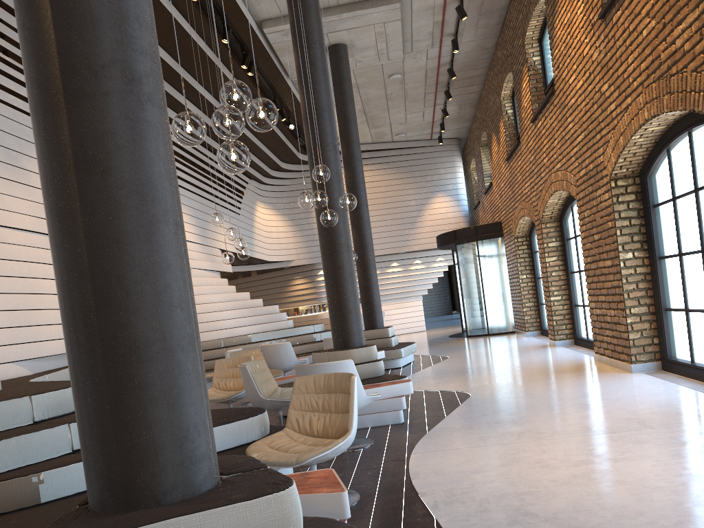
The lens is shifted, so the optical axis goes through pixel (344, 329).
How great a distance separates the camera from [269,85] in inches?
508

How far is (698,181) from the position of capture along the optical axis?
5.59 metres

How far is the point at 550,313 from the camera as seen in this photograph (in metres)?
10.8

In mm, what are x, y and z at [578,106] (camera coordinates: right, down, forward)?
(2960, -2822, 7682)

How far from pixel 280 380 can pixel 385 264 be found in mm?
12914

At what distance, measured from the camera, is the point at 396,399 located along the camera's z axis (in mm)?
5870

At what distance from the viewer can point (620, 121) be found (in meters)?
6.28

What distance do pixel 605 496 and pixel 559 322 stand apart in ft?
25.8

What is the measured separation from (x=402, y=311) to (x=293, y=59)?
35.8 feet

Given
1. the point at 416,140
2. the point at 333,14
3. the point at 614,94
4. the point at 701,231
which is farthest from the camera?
the point at 416,140

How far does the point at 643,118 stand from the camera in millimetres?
5704

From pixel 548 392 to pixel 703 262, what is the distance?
191 cm

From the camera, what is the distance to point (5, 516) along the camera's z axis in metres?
3.00

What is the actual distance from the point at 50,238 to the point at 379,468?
316cm

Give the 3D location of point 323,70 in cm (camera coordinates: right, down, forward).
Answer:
(-24, -294, 688)

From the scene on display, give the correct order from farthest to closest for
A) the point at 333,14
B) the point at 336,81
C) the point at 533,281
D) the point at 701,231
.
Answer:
the point at 533,281 > the point at 336,81 > the point at 333,14 > the point at 701,231

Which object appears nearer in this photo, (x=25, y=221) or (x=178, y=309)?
(x=178, y=309)

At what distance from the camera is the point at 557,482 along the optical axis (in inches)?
139

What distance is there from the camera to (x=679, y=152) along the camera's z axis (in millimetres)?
5884

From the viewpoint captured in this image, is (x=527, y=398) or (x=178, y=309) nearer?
(x=178, y=309)

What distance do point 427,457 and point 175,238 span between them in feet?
10.4

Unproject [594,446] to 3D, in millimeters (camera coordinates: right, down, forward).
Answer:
(1715, 804, 4168)

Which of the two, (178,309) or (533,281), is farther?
(533,281)
